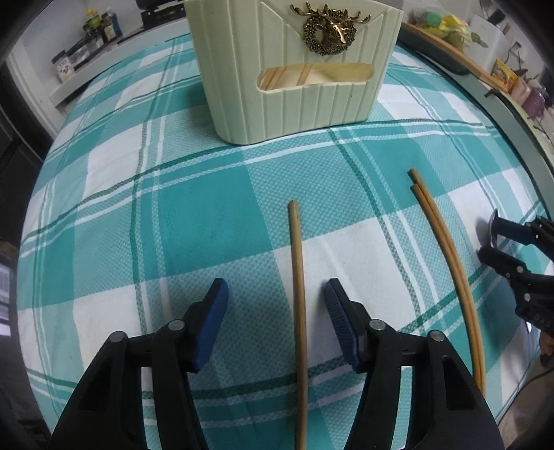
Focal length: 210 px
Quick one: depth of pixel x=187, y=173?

About 156 millimeters.

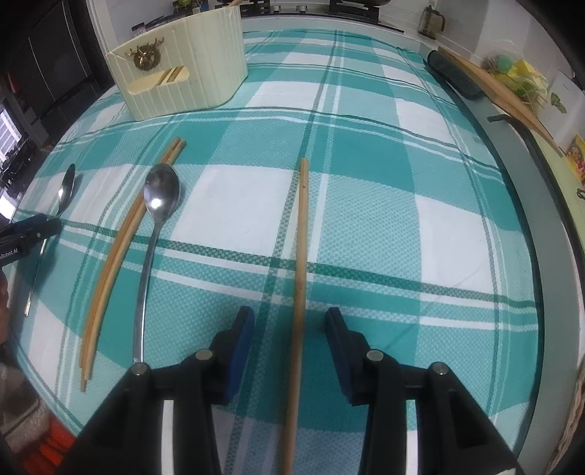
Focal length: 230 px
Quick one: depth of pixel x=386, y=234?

About 144 millimeters.

